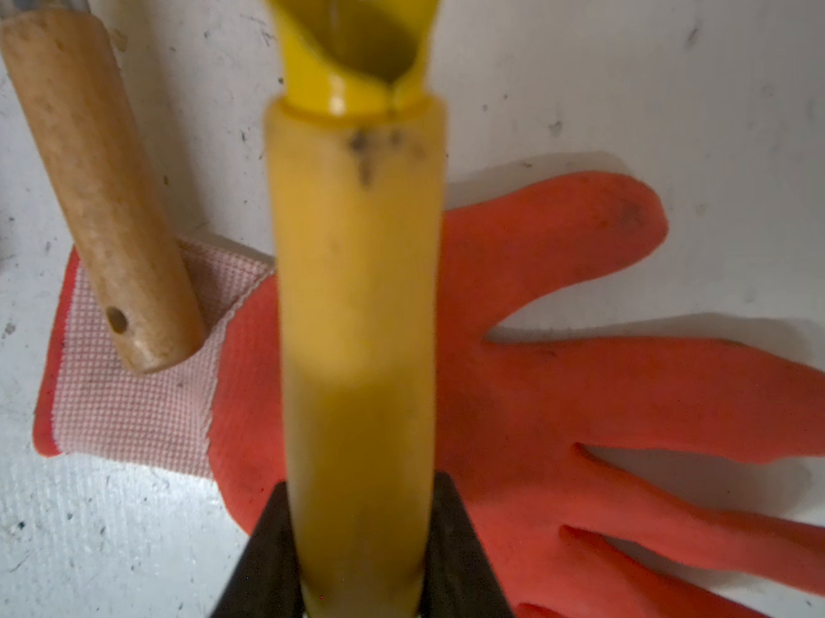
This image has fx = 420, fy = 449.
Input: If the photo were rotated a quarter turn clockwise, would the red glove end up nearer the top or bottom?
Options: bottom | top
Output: bottom
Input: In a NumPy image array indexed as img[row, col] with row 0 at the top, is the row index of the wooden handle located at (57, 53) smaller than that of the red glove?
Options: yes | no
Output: yes
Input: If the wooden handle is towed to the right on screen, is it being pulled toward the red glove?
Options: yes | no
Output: yes
